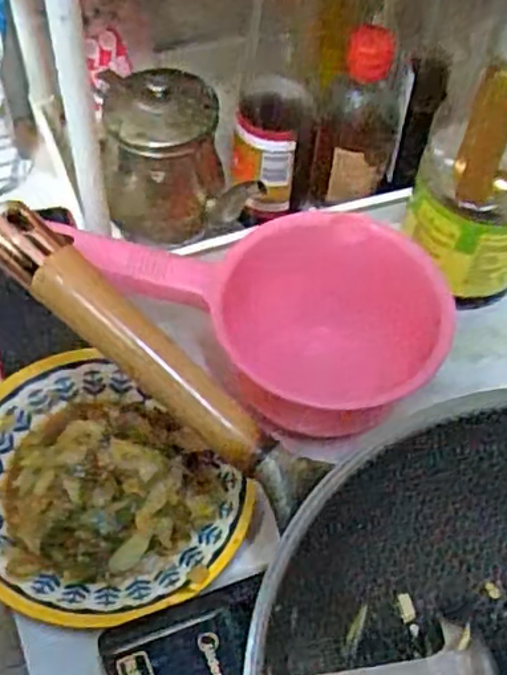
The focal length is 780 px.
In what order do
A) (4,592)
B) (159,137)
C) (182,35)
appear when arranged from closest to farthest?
(4,592)
(159,137)
(182,35)

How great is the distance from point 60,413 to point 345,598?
245mm

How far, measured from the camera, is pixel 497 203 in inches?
21.72

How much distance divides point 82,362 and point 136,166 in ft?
0.473

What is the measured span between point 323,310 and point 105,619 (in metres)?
0.278

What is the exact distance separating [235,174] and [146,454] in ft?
0.778

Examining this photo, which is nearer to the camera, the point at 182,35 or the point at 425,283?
the point at 425,283

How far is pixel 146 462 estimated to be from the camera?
19.62 inches

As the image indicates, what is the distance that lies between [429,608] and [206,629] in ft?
0.425

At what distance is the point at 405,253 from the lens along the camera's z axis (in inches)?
22.40

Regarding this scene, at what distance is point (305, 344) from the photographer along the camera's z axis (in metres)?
0.610

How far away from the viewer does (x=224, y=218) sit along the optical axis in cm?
62.4

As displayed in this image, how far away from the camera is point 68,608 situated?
46.2 cm

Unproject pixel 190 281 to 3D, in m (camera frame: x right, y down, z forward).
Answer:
(-0.042, -0.036, 0.536)

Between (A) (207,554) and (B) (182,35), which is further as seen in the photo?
(B) (182,35)

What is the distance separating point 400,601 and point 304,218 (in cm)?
27.0

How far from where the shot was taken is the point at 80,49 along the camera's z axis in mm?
549

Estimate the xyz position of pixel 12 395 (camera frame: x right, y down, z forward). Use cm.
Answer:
(-16.5, 4.1, 53.5)

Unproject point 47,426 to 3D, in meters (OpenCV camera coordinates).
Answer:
(-0.143, 0.062, 0.538)

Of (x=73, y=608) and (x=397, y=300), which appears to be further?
(x=397, y=300)

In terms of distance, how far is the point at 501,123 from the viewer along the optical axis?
517 mm

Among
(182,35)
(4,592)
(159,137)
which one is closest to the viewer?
(4,592)

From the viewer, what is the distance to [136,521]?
483 mm
